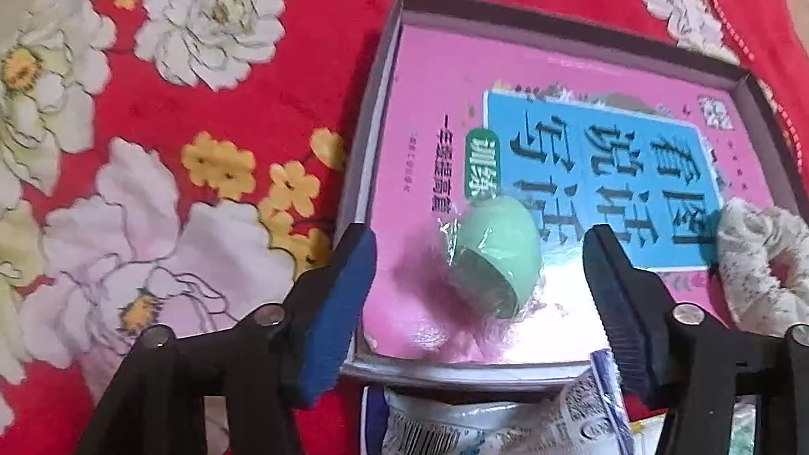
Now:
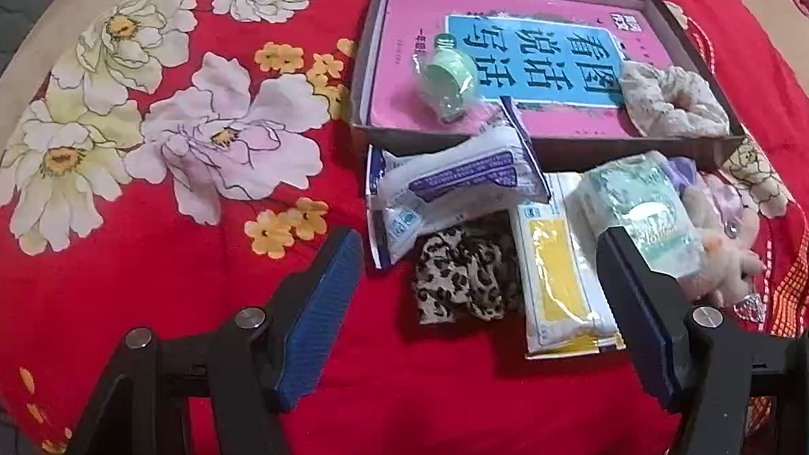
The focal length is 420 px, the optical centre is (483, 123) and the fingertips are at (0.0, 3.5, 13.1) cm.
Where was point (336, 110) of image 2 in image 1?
[307, 276]
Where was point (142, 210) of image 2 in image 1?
[50, 411]
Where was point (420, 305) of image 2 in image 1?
out of view
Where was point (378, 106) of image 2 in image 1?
[375, 287]
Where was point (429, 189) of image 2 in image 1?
out of view
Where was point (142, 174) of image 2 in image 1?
[42, 355]
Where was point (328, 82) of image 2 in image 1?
[293, 227]
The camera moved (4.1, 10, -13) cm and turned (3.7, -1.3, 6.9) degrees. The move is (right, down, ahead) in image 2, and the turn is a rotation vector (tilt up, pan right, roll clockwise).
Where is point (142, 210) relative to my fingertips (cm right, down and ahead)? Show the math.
Same point in image 1: (50, 411)
Lens distortion: too large to triangulate
Estimated depth ≈ 19.9 cm
Right of the camera ≈ -21.8 cm
Down from the camera ≈ 5.6 cm
From the fingertips = (right, down, depth) - fingertips = (-21.8, 5.6, 19.9) - (0.0, 3.5, 13.1) = (-21.8, 2.1, 6.8) cm
Would the fingertips close on that exact spot? no
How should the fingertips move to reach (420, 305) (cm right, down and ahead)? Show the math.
Same point in image 1: out of view, so can't triangulate
Estimated depth ≈ 18.9 cm
Right of the camera ≈ -3.0 cm
Down from the camera ≈ 8.9 cm
From the fingertips = (right, down, depth) - fingertips = (-3.0, 8.9, 18.9) - (0.0, 3.5, 13.1) = (-3.0, 5.4, 5.8) cm
Would the fingertips close on that exact spot? no
